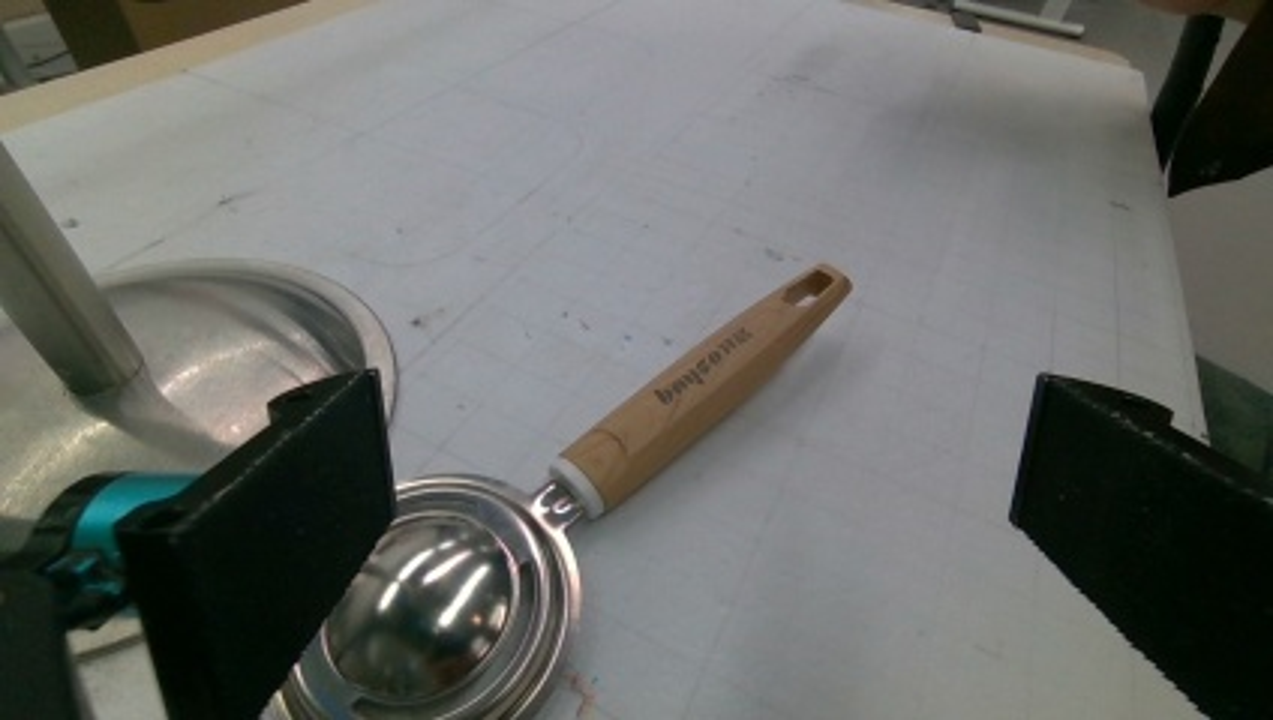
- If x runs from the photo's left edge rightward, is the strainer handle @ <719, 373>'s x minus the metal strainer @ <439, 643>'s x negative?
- no
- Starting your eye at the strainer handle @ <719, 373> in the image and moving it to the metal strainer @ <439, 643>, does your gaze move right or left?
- left
